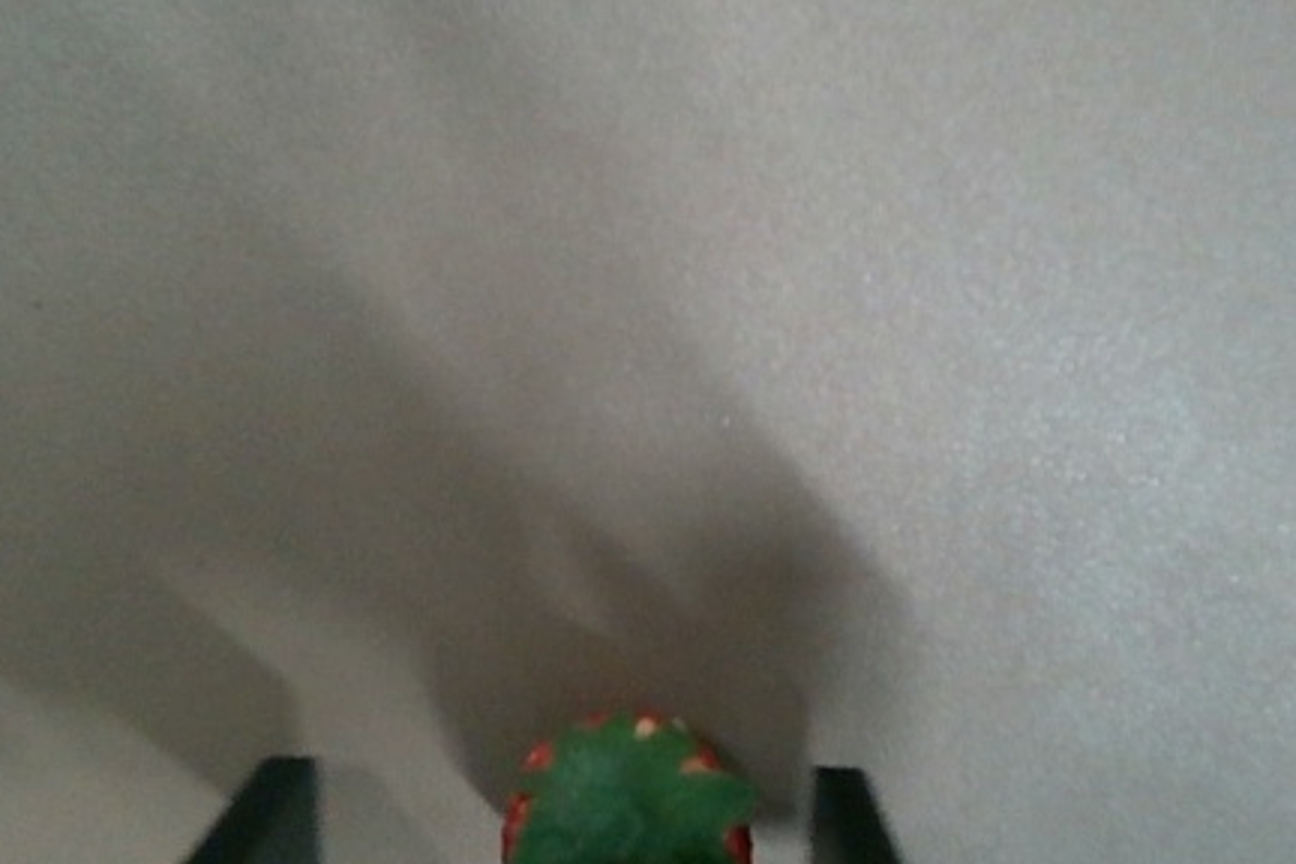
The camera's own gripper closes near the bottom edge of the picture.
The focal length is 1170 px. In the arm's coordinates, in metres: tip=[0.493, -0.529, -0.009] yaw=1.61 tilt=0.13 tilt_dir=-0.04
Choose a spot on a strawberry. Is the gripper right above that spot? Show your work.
Strawberry: pixel (628, 838)
Where the gripper would land: (563, 857)
Error right in the image ≈ 0.009 m
Error up in the image ≈ 0.011 m
Image right, in the arm's axes = (cos(yaw), sin(yaw)) = (cos(1.61), sin(1.61)) = (-0.039, 0.999)
Image up, in the arm's axes = (-sin(yaw), cos(yaw)) = (-0.999, -0.039)
Move = error right · image right + error up · image up = 0.009 · (-0.039, 0.999) + 0.011 · (-0.999, -0.039) = (-0.011, 0.009) m
Goal = tip + move = (0.493, -0.529) + (-0.011, 0.009) = (0.482, -0.520) m
Length of the move = √((-0.011)² + 0.009²) = 0.014 m
Lined up (within 0.02 m)? 0.014 < 0.02, so yes
